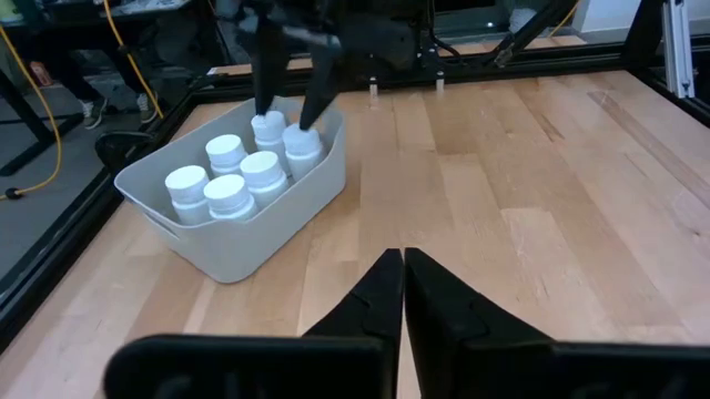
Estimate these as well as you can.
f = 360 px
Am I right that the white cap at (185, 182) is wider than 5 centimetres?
no
